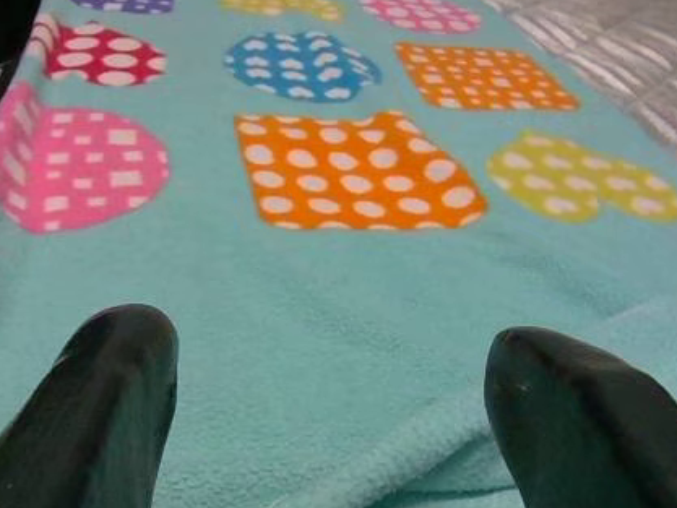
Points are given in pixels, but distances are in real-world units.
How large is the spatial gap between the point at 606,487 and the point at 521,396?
2.6 centimetres

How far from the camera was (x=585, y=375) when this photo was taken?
0.079 metres

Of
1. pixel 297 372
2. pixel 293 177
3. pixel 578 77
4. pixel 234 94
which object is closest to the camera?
pixel 297 372

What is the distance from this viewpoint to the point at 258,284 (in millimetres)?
317

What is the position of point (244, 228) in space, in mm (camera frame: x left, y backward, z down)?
(51, -355, -14)

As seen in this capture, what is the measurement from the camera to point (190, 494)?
0.210 metres

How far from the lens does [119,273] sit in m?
0.306

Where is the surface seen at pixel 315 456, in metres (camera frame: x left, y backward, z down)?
(0.008, -0.233, 0.073)

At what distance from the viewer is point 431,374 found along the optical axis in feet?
0.920

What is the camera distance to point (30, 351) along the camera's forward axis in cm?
25.4

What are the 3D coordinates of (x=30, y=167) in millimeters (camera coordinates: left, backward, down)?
(176, -369, -49)

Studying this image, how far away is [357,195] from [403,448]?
0.216m

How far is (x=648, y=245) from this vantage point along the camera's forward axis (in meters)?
0.400

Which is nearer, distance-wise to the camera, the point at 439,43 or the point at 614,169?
the point at 614,169

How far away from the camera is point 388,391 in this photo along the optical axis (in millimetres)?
268

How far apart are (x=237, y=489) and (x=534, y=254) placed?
22.6 centimetres

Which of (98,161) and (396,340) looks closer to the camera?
(396,340)

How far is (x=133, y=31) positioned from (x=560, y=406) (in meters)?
0.558

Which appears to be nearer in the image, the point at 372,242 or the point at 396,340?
the point at 396,340

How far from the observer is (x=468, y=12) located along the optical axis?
0.757 m

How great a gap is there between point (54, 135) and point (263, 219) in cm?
15.2

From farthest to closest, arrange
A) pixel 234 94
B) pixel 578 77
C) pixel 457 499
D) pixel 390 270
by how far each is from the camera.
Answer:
pixel 578 77, pixel 234 94, pixel 390 270, pixel 457 499

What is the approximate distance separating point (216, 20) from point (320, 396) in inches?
17.93
